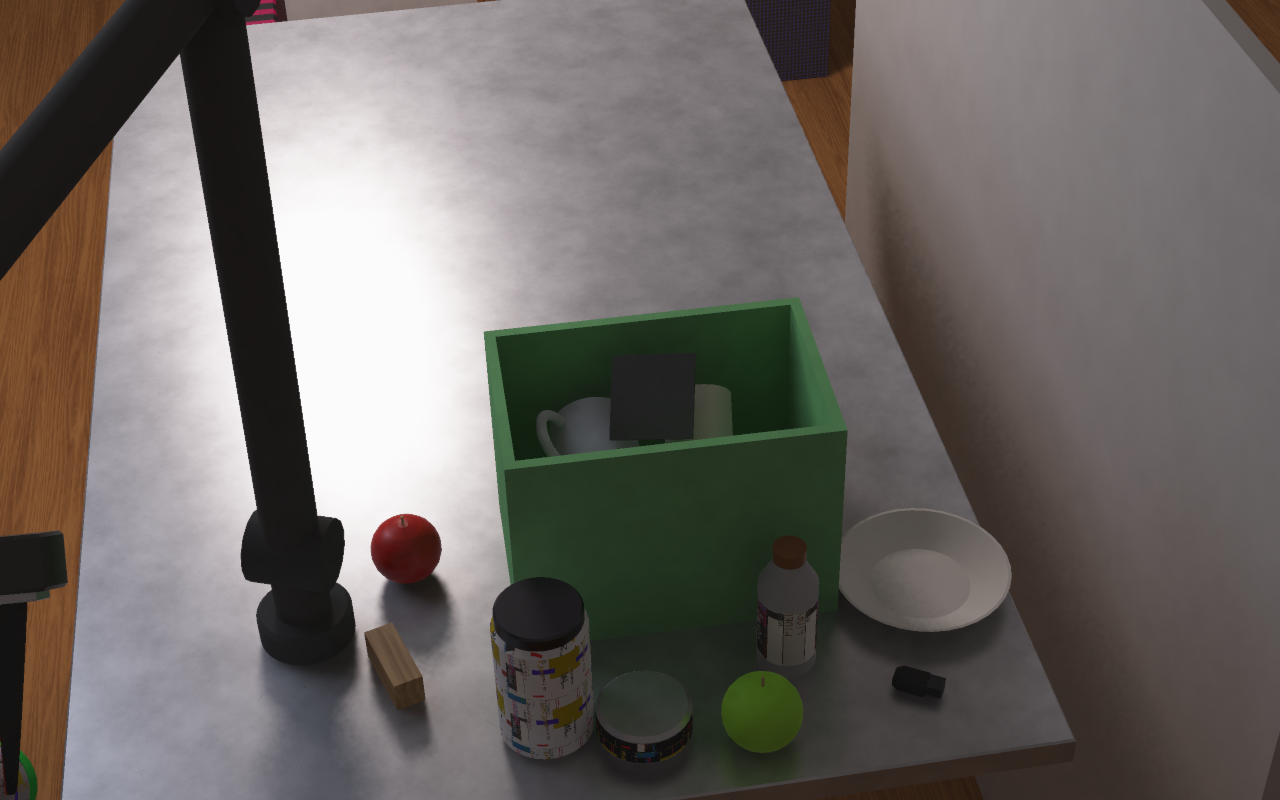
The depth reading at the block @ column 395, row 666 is 1.77 m.
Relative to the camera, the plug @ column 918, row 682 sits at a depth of 1.76 m.
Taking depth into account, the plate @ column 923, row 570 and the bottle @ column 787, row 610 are 0.21 m apart.
